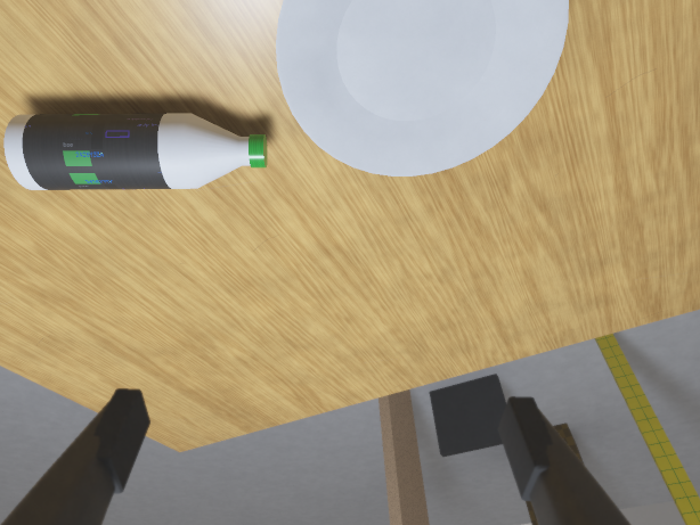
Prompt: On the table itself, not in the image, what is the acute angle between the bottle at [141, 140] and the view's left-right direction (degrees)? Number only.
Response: 2

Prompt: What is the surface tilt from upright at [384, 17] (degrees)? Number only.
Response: 90

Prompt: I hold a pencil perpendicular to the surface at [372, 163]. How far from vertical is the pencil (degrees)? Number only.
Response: 25

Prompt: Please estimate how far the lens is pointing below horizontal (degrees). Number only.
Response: 44

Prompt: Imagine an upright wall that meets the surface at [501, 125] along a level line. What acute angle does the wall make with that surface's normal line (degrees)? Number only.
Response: 26

